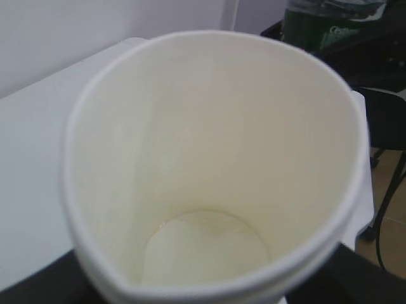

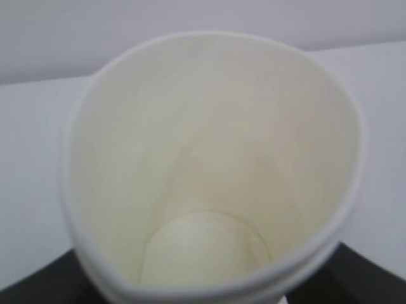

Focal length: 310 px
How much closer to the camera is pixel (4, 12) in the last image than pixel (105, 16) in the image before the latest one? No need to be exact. 38 centimeters
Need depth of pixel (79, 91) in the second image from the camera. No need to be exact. around 34 centimeters
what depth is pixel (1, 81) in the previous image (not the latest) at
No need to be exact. around 53 centimeters
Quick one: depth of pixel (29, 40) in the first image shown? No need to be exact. around 55 centimeters
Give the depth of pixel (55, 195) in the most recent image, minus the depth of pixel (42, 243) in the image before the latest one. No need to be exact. -9 centimeters
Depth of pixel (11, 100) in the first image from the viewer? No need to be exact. around 52 centimeters
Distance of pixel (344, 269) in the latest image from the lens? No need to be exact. around 7 centimeters
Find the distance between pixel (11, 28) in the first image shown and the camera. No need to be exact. around 51 centimeters
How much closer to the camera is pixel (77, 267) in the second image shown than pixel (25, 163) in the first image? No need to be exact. 33 centimeters
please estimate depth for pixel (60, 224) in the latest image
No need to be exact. around 20 centimeters
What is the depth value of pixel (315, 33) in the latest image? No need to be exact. around 41 centimeters
